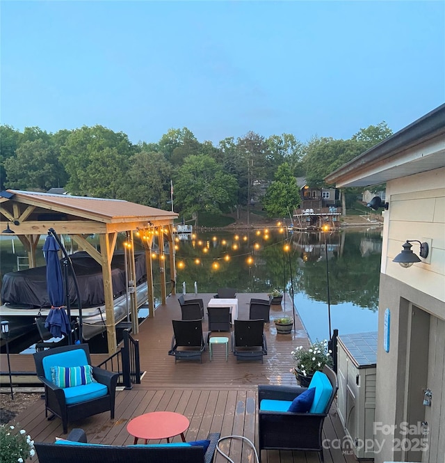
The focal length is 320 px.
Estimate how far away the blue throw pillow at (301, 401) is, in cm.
330.5
